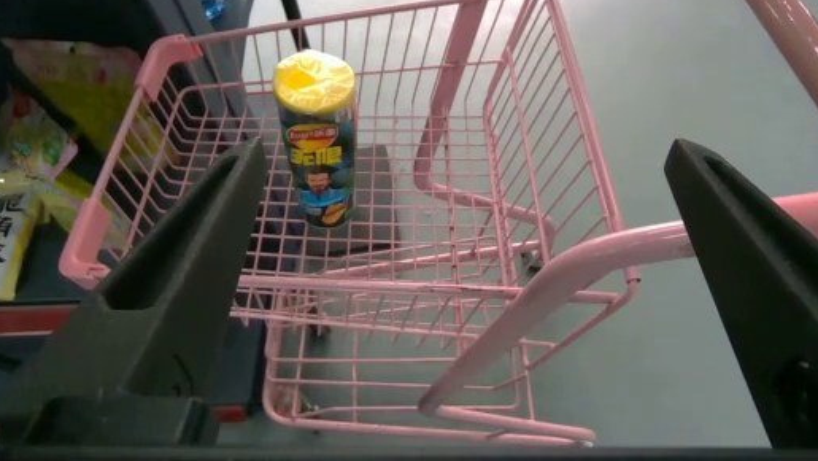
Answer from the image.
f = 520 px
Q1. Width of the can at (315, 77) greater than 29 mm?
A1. Yep

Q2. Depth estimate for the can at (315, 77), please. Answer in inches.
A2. Maybe 16.9 in.

